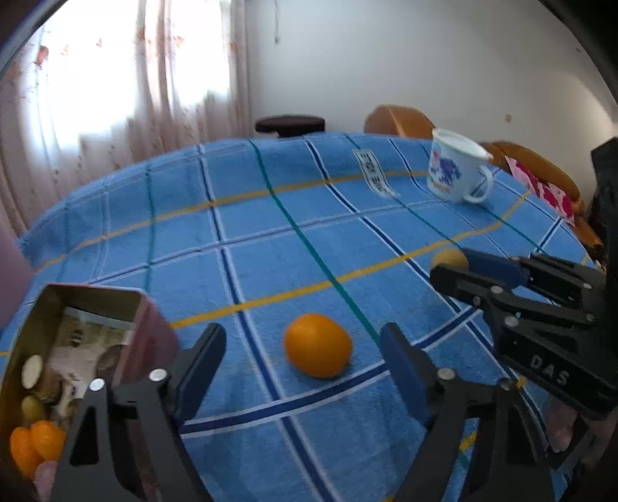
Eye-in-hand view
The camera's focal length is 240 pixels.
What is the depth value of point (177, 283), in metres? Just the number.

0.184

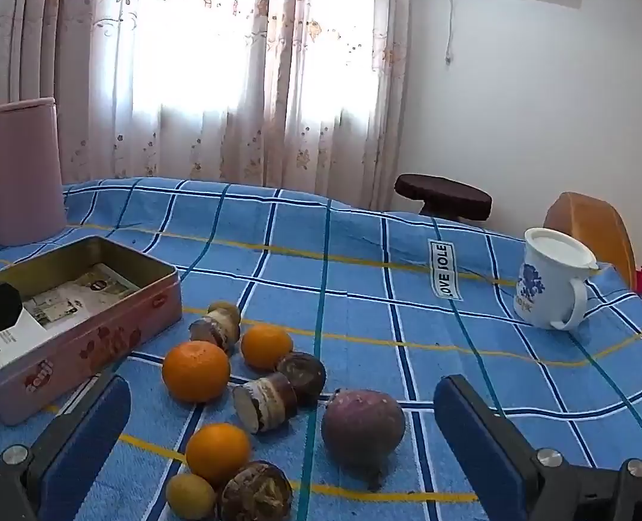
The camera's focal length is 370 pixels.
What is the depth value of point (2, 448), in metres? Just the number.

0.146

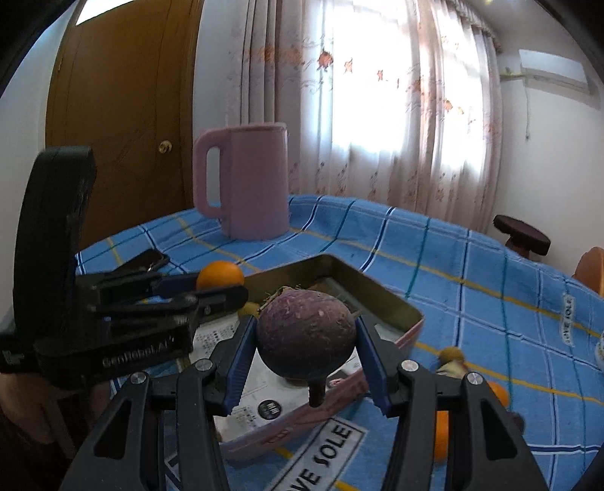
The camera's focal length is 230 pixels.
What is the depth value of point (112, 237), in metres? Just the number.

0.351

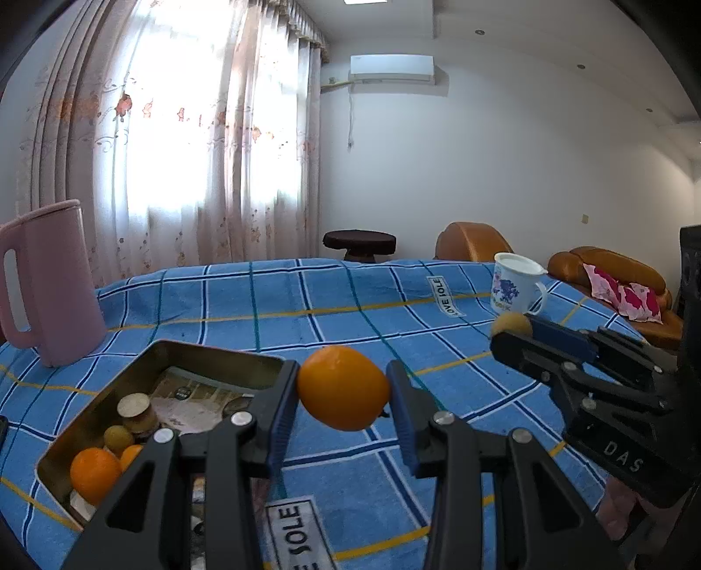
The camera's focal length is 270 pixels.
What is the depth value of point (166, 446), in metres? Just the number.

0.058

